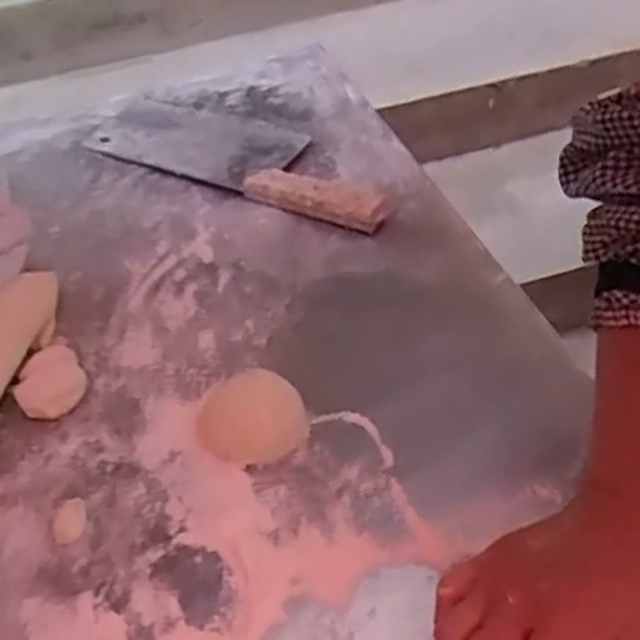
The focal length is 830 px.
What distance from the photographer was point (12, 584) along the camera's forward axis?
487 millimetres

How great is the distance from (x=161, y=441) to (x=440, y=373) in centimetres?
19.0

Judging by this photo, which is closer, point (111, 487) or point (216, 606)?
point (216, 606)

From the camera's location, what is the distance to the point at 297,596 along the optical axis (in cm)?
45.8

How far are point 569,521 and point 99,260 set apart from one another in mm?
423

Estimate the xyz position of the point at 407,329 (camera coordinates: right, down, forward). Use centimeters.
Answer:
(6.2, 0.7, 59.1)

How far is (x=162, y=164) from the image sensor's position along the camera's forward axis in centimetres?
73.4

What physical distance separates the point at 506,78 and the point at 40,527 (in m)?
1.37

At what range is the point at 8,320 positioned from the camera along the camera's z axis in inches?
22.98

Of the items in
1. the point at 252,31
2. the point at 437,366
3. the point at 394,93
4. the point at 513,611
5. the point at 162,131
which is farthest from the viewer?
the point at 252,31

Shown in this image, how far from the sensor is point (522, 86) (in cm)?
164.9

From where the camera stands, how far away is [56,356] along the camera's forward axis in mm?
573

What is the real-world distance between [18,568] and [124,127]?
424 mm

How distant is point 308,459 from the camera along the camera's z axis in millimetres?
527

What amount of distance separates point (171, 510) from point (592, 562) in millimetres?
251

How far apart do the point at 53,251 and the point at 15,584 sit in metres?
0.27

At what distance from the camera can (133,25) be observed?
5.297 ft

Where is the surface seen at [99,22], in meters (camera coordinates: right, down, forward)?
(-0.423, -0.569, 1.605)

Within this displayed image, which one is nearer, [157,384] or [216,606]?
[216,606]

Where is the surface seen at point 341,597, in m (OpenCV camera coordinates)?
(0.012, 0.154, 0.460)

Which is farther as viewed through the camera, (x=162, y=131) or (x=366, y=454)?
(x=162, y=131)

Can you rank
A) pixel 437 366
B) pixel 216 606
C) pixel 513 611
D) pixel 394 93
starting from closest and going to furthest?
pixel 513 611 → pixel 216 606 → pixel 437 366 → pixel 394 93

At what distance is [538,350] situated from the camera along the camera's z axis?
0.57 m
